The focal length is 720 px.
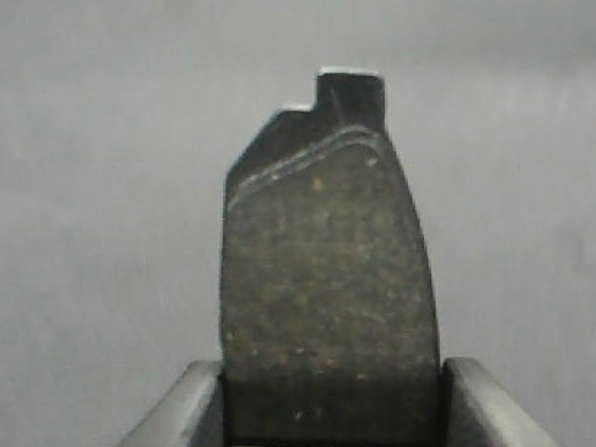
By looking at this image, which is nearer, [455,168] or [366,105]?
[366,105]

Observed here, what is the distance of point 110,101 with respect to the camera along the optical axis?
24.80 inches

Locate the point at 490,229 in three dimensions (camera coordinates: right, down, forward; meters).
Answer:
(0.127, 0.004, 0.469)

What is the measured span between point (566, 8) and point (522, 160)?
0.245 meters

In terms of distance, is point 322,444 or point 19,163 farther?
point 19,163

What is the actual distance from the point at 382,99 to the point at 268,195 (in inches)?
0.97

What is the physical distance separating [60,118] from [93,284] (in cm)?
20.5

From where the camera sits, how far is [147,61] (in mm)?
675

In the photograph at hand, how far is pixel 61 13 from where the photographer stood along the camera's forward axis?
2.497 ft

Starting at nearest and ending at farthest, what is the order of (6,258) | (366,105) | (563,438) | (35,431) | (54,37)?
(366,105) → (563,438) → (35,431) → (6,258) → (54,37)

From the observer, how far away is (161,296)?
45.5cm

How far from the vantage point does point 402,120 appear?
0.570 meters

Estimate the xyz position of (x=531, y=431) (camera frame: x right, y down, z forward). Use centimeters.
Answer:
(3.0, 2.7, 9.2)

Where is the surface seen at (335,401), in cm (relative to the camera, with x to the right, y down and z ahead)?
(0.6, 2.9, 11.8)

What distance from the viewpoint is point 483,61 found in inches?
24.55

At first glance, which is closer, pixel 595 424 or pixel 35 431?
pixel 595 424

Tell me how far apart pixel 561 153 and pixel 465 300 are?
16.3 cm

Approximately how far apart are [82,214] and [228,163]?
4.37 inches

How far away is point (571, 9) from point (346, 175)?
0.644 metres

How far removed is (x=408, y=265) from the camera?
116 millimetres

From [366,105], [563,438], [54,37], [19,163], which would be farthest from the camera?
[54,37]

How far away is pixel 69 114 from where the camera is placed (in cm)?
62.0

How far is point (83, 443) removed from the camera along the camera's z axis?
385mm
